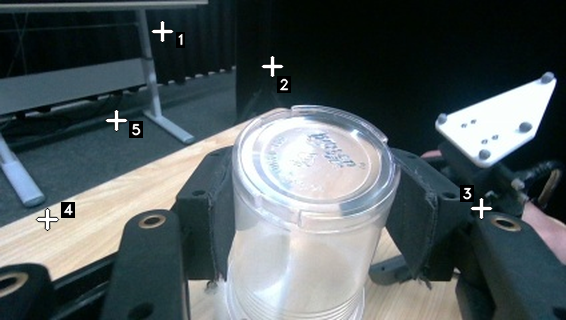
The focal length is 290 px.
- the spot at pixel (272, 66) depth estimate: 1.50 m.
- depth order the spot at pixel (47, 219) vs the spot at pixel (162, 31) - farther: The spot at pixel (162, 31).
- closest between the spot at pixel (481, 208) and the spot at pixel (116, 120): The spot at pixel (481, 208).
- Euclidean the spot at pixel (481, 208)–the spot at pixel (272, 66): 1.40 m.
